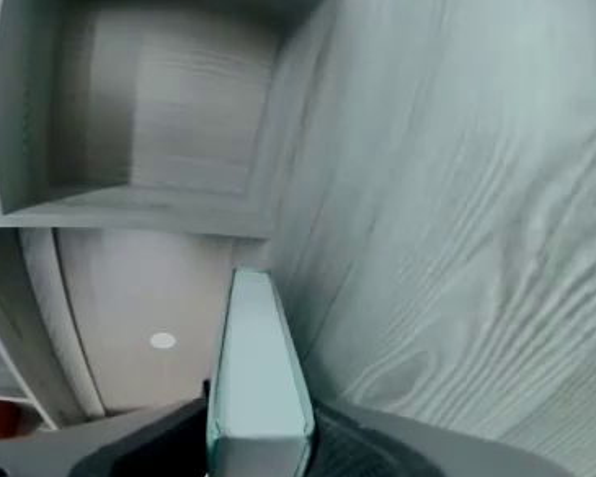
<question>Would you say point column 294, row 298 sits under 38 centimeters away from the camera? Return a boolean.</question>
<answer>True</answer>
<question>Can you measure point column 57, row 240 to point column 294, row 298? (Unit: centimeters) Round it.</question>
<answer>Roughly 35 centimeters in a straight line.</answer>
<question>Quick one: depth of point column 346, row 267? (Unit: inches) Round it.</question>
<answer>6 inches.</answer>
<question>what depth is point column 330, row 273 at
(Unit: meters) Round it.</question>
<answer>0.17 meters or so.</answer>
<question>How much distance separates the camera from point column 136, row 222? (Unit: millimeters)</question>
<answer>Roughly 197 millimeters from the viewpoint.</answer>
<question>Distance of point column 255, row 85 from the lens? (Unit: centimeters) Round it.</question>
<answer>Close to 31 centimeters.</answer>
